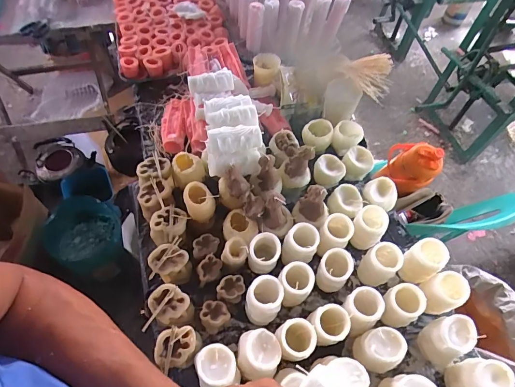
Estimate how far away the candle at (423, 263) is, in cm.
69.2
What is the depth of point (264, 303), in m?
0.612
